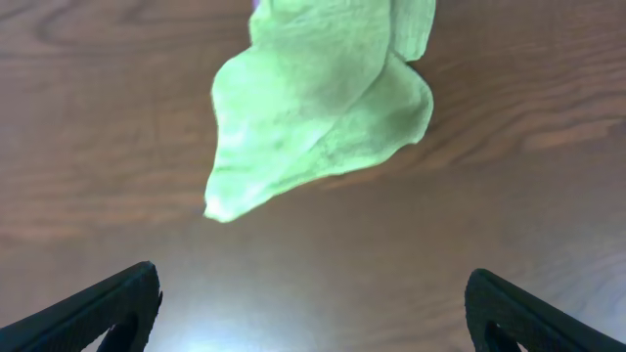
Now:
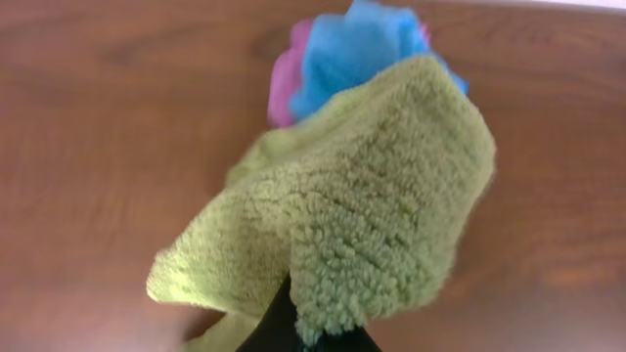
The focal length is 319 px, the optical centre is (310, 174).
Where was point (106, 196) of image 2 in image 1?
[137, 123]
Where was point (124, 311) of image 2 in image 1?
[164, 204]
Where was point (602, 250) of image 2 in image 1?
[588, 113]
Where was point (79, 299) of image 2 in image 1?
[132, 199]
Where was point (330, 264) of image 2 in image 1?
moved
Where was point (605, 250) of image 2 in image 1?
[592, 112]
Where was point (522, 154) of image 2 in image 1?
[499, 35]
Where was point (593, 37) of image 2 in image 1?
out of view
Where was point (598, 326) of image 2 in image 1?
[583, 181]
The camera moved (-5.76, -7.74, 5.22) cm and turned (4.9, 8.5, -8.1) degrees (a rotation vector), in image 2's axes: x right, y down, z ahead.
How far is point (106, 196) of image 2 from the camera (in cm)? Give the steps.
In image 1: (137, 123)
Lens distortion: small
Without the rotation = (137, 123) rotated by (-4.9, -8.5, 8.1) degrees = (81, 118)
Shift in y = 118 − 196 = -78 px
Pixels from centre = 118 − 174 = -56 px
Depth = (focal length × move down − pixels from centre × move ahead) ÷ shift = (319 × (-7.74) − (-56) × 5.22) ÷ (-78) = (-2469.06 − (-292.32)) ÷ (-78) = -2176.74 ÷ (-78) = 27.9 cm
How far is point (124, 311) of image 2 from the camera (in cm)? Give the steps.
In image 1: (164, 204)
Lens distortion: small
Without the rotation = (164, 204) rotated by (-4.9, -8.5, 8.1) degrees = (95, 209)
Shift in y = 209 − 311 = -102 px
Pixels from centre = 209 − 174 = 35 px
Depth = (focal length × move down − pixels from centre × move ahead) ÷ shift = (319 × (-7.74) − 35 × 5.22) ÷ (-102) = (-2469.06 − 182.7) ÷ (-102) = -2651.76 ÷ (-102) = 26.0 cm
